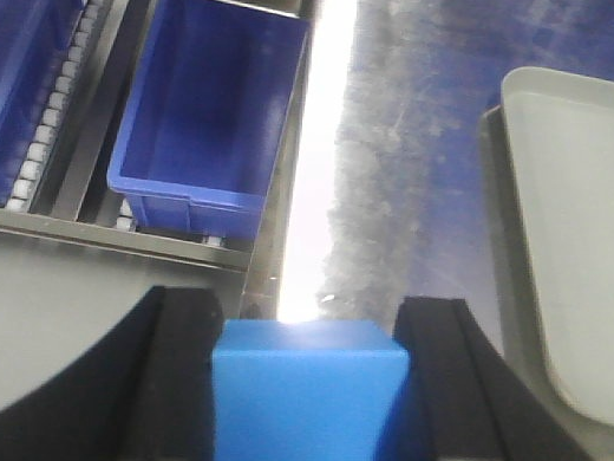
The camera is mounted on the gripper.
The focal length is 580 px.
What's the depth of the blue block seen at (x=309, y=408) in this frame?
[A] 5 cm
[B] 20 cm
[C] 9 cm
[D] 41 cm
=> C
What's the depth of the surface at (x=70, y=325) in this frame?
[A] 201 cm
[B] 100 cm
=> B
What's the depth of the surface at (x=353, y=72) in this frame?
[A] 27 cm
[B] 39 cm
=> B
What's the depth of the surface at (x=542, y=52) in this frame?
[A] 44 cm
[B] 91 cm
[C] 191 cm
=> A
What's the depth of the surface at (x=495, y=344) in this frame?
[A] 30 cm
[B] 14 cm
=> A
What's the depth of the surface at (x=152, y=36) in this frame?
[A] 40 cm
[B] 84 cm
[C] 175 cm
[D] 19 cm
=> B
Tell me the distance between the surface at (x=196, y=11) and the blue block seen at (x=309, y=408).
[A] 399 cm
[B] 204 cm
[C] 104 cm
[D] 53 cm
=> C
